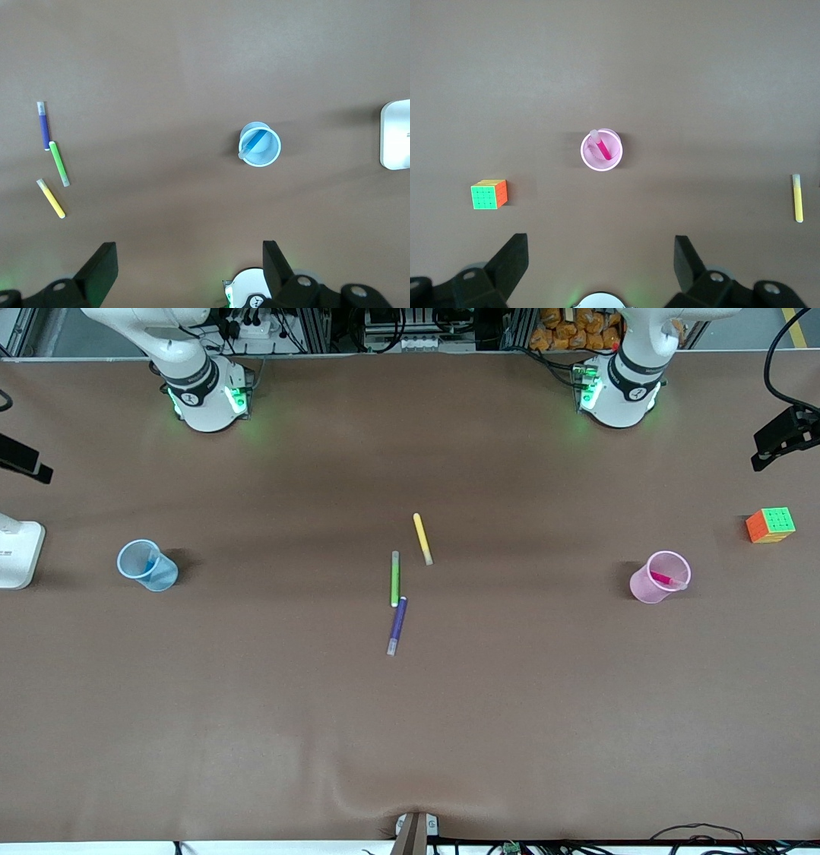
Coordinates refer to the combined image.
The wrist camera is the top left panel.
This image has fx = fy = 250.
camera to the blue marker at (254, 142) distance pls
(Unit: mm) Roughly 592 mm from the viewpoint.
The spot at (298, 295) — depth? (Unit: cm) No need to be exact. Looks like 9 cm.
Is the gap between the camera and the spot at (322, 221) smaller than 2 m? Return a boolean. true
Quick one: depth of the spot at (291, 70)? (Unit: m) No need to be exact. 0.58 m, roughly.
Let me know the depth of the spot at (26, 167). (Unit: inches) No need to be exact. Around 28 in.
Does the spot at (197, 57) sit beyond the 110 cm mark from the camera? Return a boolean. false
